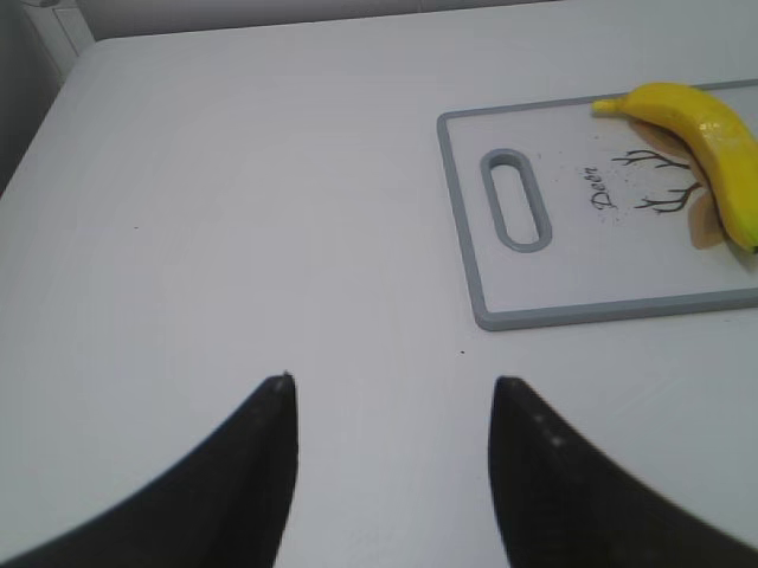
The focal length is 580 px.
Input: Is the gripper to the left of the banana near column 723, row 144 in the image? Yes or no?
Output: Yes.
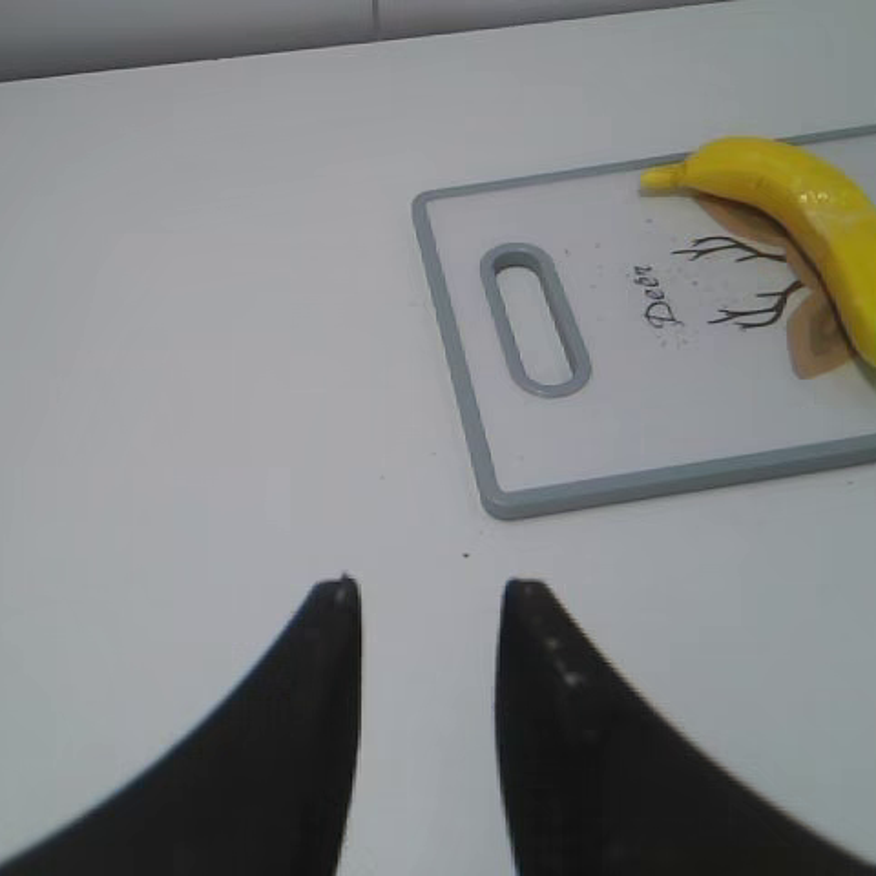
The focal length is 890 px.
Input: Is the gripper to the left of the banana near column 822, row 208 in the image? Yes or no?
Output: Yes.
